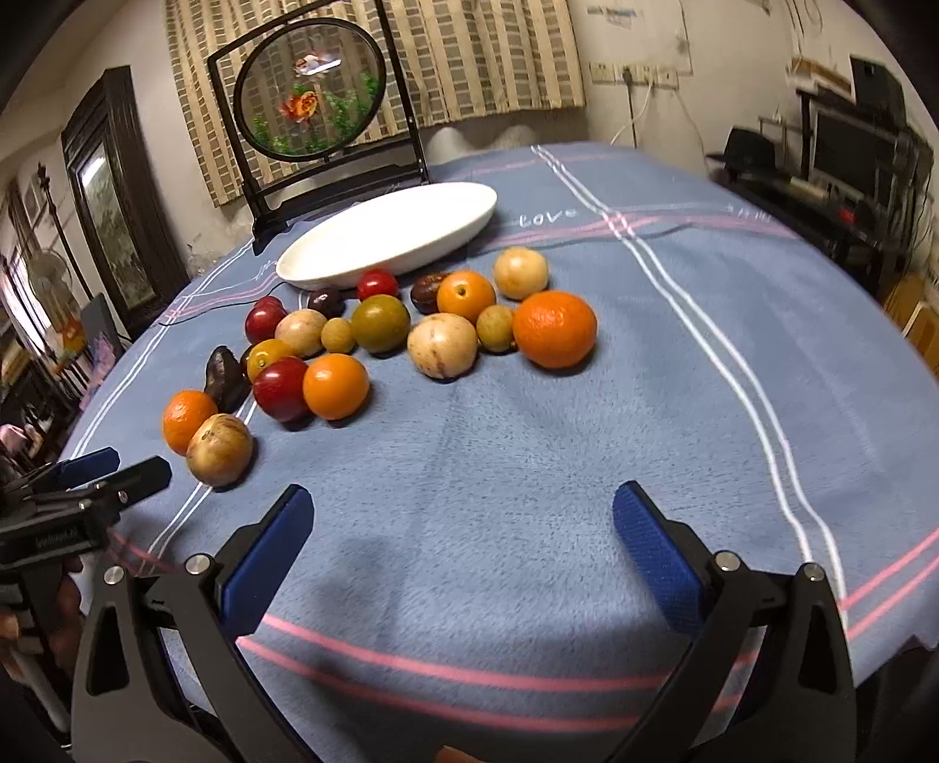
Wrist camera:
the beige round fruit at x=441, y=343 width: 38 millimeters
spatial distance the shallow white oval ceramic dish at x=399, y=231 to the dark purple fruit at x=327, y=300: 169 millimeters
deeper of the dark purple fruit at x=327, y=300 and the shallow white oval ceramic dish at x=399, y=231: The shallow white oval ceramic dish
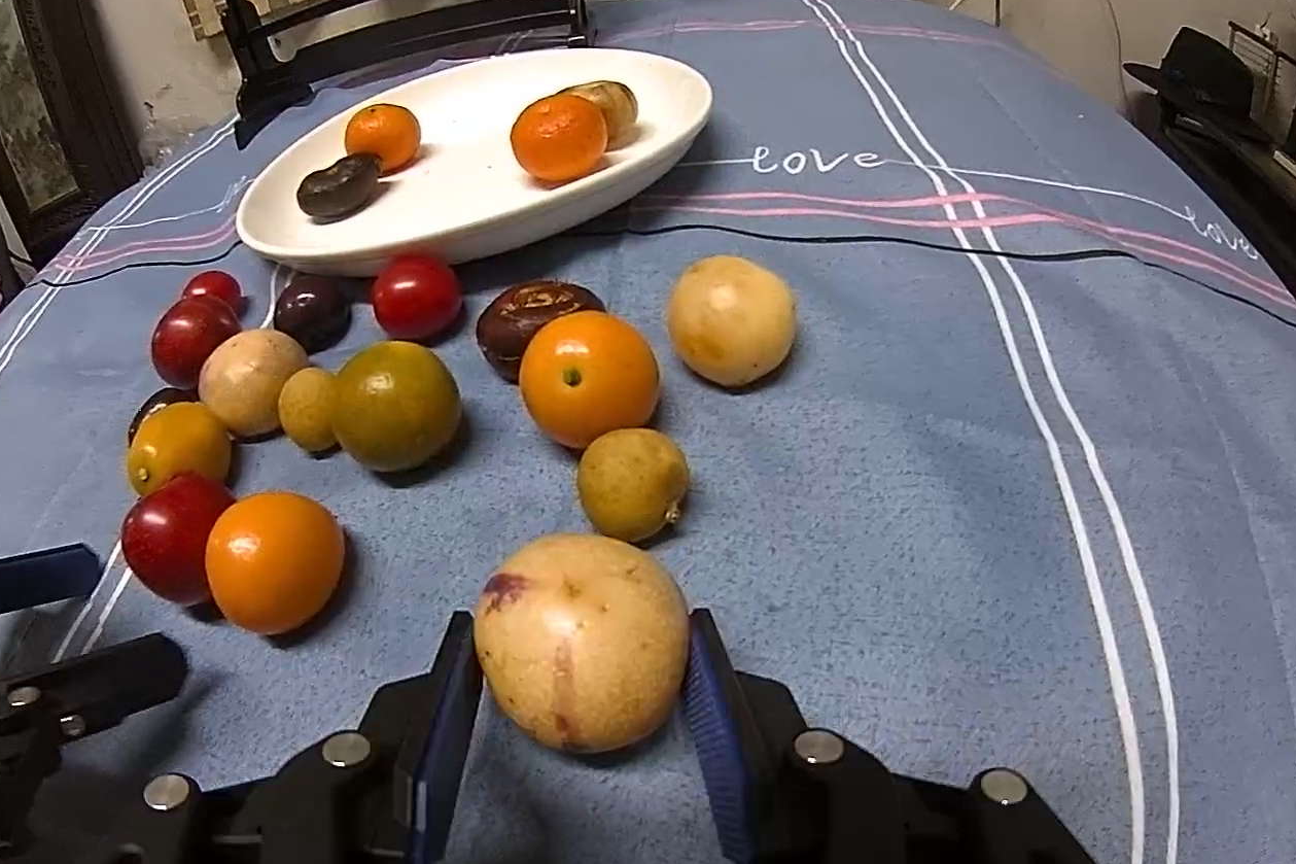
the green-yellow fruit at x=631, y=472 width: 27 millimeters
spatial distance the green-yellow fruit at x=631, y=472 to the white plate at x=459, y=202: 203 millimeters
deeper of the white plate at x=459, y=202 and the green-yellow fruit at x=631, y=472: The white plate
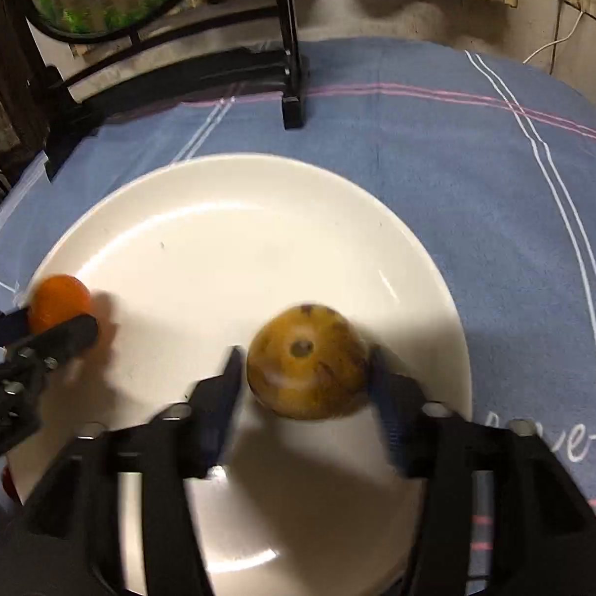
spatial distance the beige round fruit at x=306, y=358 to the white oval plate at x=194, y=254: 101 millimeters
deeper of the white oval plate at x=194, y=254 and the beige round fruit at x=306, y=358: The white oval plate
